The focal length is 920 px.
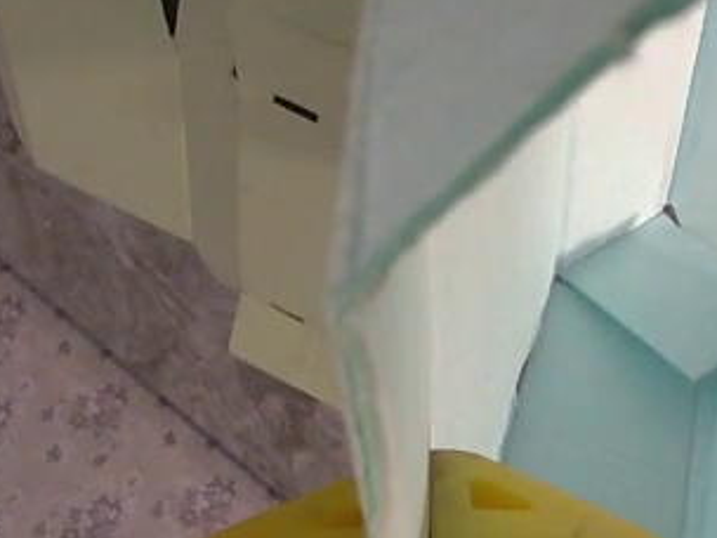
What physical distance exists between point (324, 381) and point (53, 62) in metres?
0.207

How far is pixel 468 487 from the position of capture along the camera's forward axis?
0.087 metres

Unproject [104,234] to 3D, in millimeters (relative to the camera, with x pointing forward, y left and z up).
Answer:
(593, 160, 23)

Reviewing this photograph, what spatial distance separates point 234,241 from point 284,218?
2.48 inches

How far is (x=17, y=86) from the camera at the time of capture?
0.484 m

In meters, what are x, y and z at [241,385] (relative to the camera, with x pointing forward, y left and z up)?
(0.625, 0.076, -0.075)

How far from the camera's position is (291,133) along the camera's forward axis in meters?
0.369

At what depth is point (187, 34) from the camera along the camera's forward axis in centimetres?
37.4

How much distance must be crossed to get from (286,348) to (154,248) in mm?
124

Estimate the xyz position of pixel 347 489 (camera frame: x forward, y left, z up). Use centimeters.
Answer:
(8.8, 0.1, -2.0)

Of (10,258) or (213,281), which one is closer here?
(213,281)

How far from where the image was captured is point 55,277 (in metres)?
0.708

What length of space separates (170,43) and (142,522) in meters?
0.461

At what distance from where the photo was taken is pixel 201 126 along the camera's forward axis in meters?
0.411

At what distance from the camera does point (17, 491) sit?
725 mm

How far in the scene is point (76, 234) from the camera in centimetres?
62.4

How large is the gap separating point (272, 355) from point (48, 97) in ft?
0.571

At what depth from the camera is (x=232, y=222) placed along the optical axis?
0.455m

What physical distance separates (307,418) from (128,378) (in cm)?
24.7
